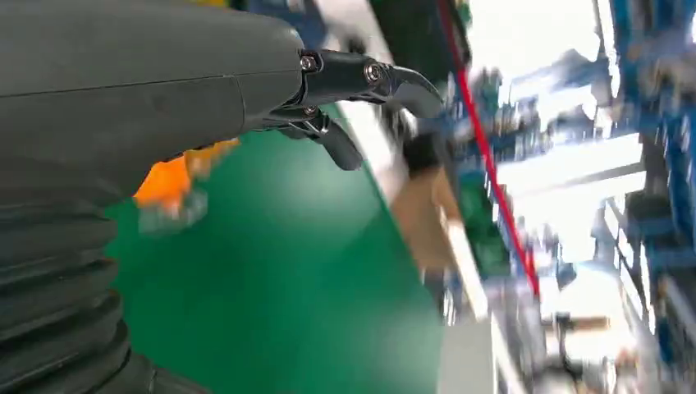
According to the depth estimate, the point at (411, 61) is one hundred fifty-two centimetres from the camera.
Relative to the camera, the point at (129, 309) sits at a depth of twenty-nine centimetres.
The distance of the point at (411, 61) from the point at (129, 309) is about one hundred forty-seven centimetres.
